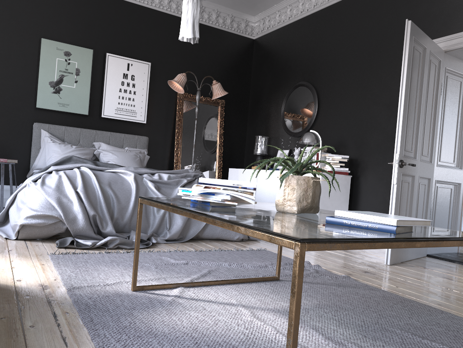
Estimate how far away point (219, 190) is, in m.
2.051
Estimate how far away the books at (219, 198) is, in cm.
215.6
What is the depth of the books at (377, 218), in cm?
165.2
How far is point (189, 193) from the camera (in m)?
2.156
